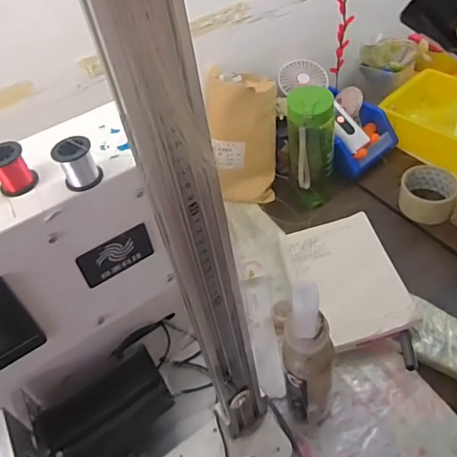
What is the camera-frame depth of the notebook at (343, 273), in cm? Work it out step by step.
Edge pixels: (317, 226), (379, 339)
True size across the line of sight ≈ 17.6 cm
Size in the image = sqrt((379 - 317)^2 + (339 - 226)^2) = 129 px
Focal length ≈ 460 px
Depth = focal length * true size / size in the image = 460 * 17.6 / 129 = 62.8 cm
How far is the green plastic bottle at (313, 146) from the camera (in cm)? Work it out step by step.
Edge pixels: (310, 85), (310, 207)
True size across the line of sight ≈ 18.5 cm
Size in the image = 207 - 85 = 122 px
Depth = focal length * true size / size in the image = 460 * 18.5 / 122 = 69.8 cm
